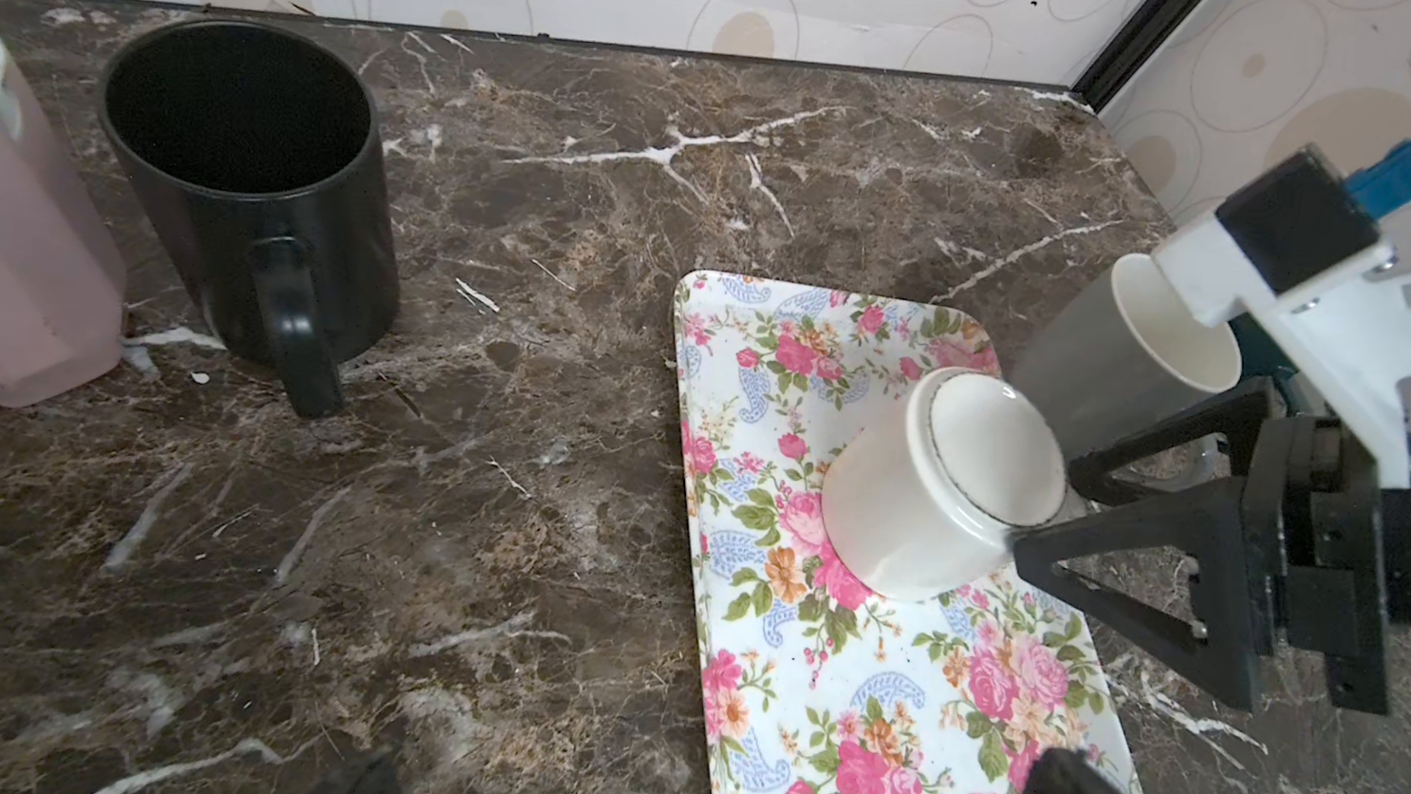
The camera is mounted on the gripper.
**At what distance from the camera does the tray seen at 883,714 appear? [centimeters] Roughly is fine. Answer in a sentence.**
The range from the camera to the tray seen at 883,714 is 29 centimeters.

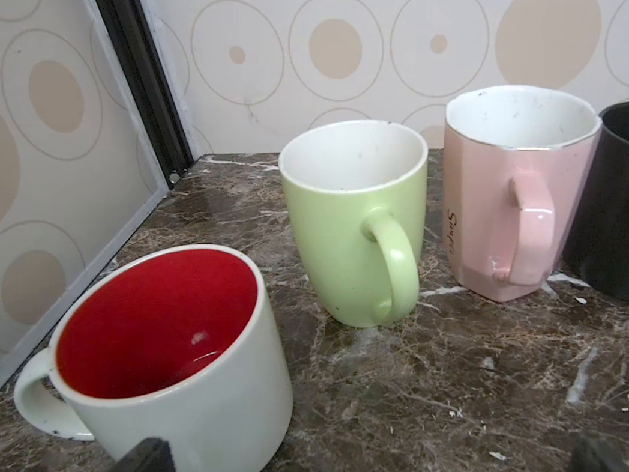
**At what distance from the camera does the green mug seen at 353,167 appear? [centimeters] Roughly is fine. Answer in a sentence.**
The range from the camera to the green mug seen at 353,167 is 26 centimeters.

